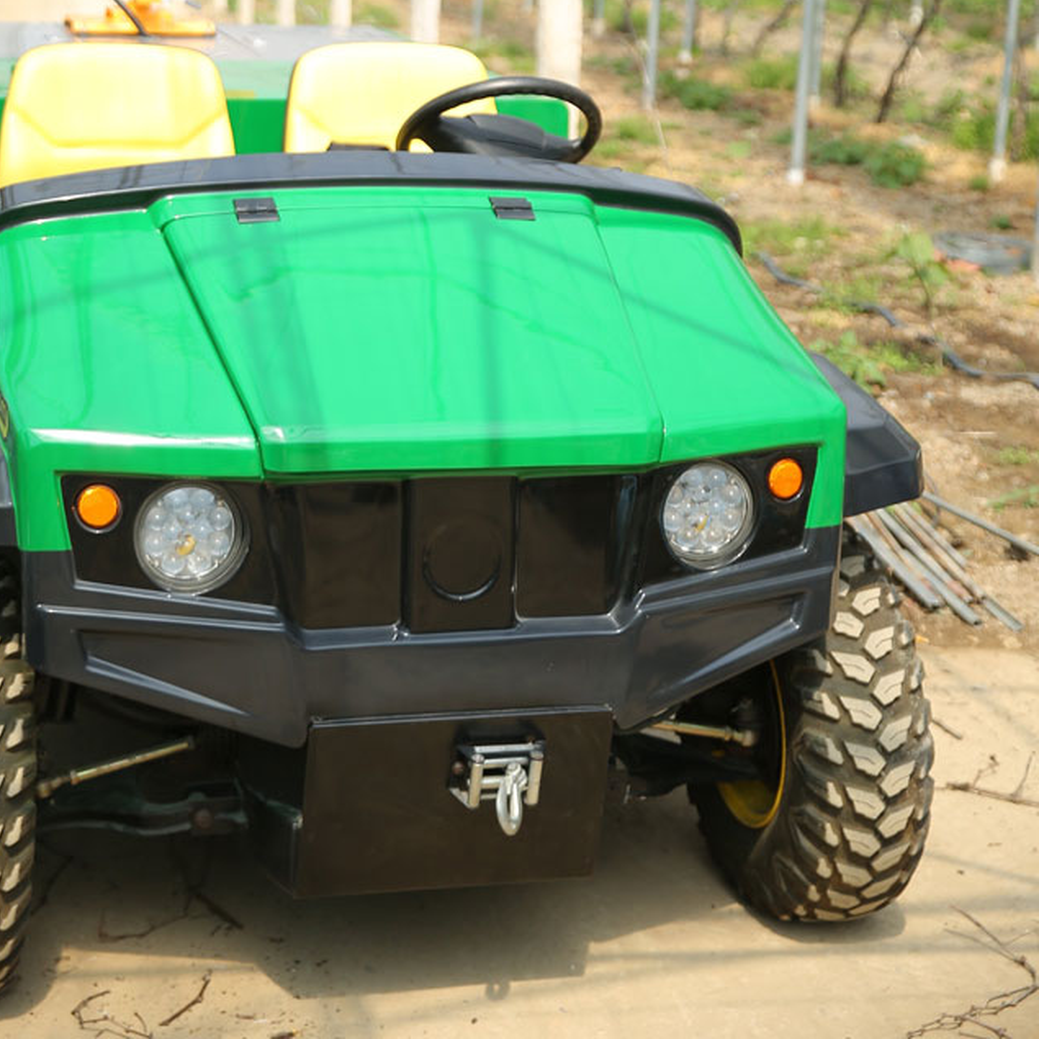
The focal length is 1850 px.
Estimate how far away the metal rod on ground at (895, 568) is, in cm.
481.2
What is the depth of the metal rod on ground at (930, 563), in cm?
483.6
